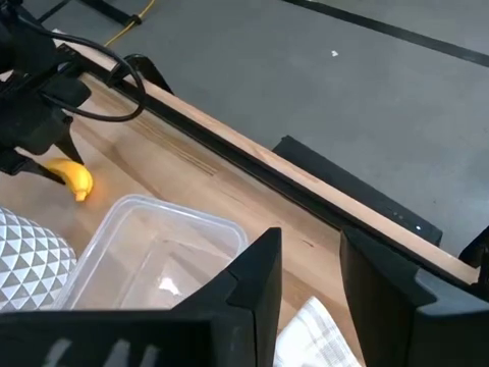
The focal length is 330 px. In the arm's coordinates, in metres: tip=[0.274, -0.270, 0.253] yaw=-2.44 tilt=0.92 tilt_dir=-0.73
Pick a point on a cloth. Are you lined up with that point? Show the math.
Cloth: pixel (312, 346)
Going straight down, the gripper lands at: (341, 335)
Error right in the image ≈ -0.028 m
Error up in the image ≈ -0.009 m
Image right, in the arm's axes = (cos(yaw), sin(yaw)) = (cos(-2.44), sin(-2.44)) = (-0.764, -0.645)
Image up, in the arm's axes = (-sin(yaw), cos(yaw)) = (0.645, -0.764)
Move = error right × image right + error up × image up = -0.028 × (-0.764, -0.645) + (-0.009) × (0.645, -0.764) = (0.016, 0.025) m
Goal = tip + move = (0.274, -0.270) + (0.016, 0.025) = (0.290, -0.245) m
Length of the move = √(0.016² + 0.025²) = 0.030 m
Lined up (within 0.02 m)? 0.030 ≥ 0.02, so no
